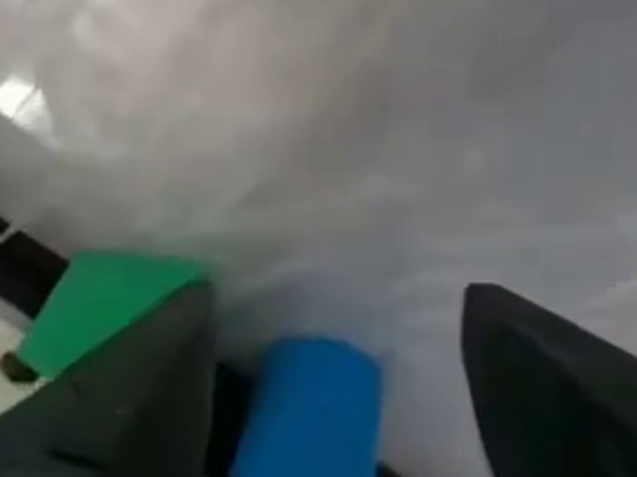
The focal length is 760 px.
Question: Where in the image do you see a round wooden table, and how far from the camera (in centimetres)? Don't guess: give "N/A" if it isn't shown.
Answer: N/A

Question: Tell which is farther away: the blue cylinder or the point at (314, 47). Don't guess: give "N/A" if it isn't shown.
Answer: the blue cylinder

